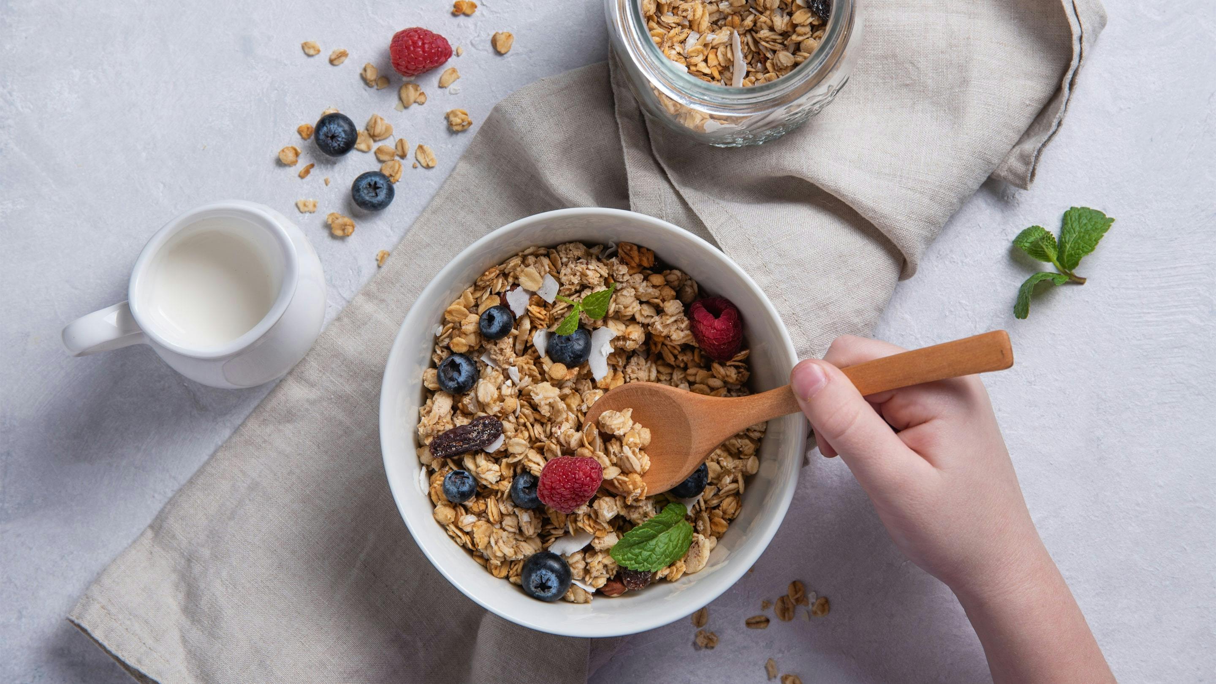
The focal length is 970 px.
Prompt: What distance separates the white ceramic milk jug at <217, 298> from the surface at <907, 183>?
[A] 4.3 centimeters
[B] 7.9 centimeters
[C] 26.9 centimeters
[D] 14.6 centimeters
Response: C

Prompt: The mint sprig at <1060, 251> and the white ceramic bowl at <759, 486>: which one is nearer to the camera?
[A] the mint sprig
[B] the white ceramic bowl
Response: B

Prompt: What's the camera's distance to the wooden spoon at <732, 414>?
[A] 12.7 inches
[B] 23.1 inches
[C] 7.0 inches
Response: A

